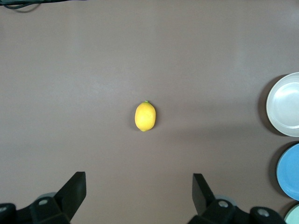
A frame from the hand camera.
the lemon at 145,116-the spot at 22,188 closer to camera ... the lemon at 145,116
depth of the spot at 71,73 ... 57.7 centimetres
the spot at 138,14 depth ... 55.6 centimetres
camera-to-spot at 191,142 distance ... 58.5 centimetres
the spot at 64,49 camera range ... 57.1 centimetres
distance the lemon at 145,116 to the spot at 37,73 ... 38.2 centimetres
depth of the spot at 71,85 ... 58.0 centimetres
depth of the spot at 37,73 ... 58.0 centimetres
